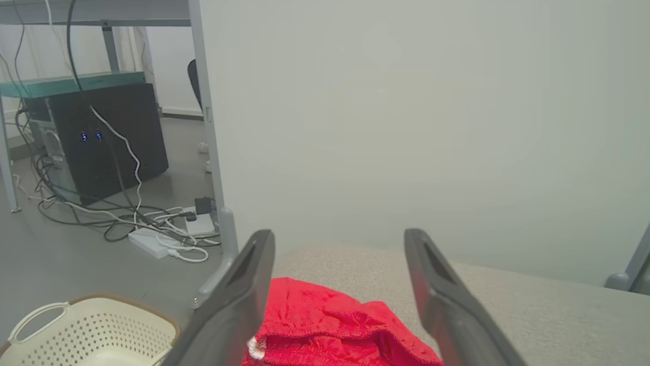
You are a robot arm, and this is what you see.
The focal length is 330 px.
Operator: Depth of pixel (596, 47) minus depth of the garment at pixel (352, 362)?
[A] 14.8 cm
[B] 26.0 cm
Robot: [B]
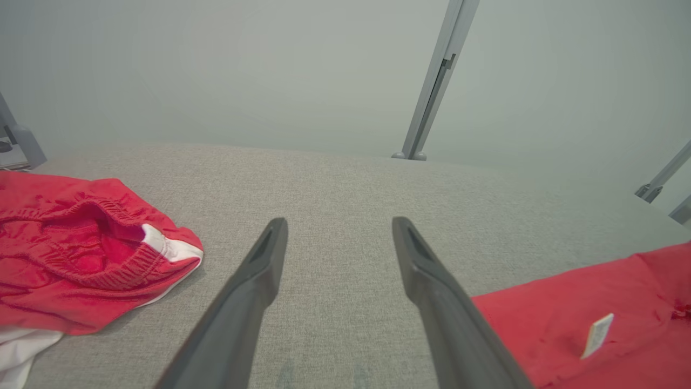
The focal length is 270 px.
Operator: Depth of pixel (517, 204) minus depth of pixel (537, 363)?
[A] 12.4 cm
[B] 19.1 cm
Robot: [B]
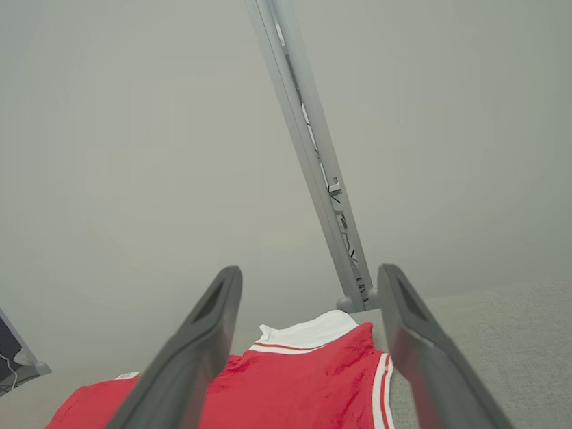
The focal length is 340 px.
Operator: Depth of pixel (448, 276) minus depth of pixel (560, 154)?
[A] 25.7 cm
[B] 93.3 cm
[C] 49.0 cm
[D] 13.5 cm
Robot: [D]
